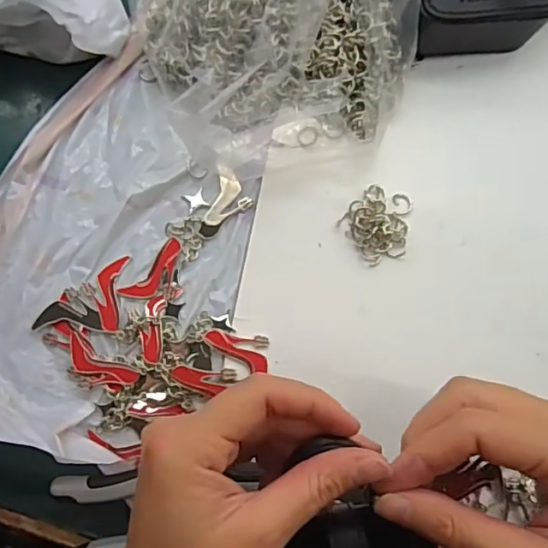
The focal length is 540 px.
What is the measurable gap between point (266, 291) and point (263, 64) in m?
0.132

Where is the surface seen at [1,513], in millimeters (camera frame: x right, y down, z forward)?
(-159, 139, 281)

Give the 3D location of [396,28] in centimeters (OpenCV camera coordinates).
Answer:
(6.4, -13.5, 33.1)

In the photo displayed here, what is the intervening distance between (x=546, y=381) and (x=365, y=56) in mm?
207

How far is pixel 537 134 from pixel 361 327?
153mm

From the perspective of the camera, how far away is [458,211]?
1.096 ft

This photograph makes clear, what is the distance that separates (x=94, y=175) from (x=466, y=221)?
0.727ft

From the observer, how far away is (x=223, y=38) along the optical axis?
0.324 m

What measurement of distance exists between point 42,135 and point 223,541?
260 millimetres

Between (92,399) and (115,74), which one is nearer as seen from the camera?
(92,399)

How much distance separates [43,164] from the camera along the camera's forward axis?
1.048ft

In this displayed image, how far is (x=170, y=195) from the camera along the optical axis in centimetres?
32.8

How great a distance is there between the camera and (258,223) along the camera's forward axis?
0.326 metres

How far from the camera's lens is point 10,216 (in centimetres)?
31.2

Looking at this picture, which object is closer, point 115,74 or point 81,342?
point 81,342

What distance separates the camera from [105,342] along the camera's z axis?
306 mm

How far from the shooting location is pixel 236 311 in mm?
313

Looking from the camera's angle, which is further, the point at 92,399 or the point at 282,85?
the point at 282,85

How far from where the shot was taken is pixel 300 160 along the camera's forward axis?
0.333m

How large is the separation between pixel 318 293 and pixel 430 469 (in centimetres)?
13.6

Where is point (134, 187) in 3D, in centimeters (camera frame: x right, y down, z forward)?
(-8.6, -5.0, 31.8)
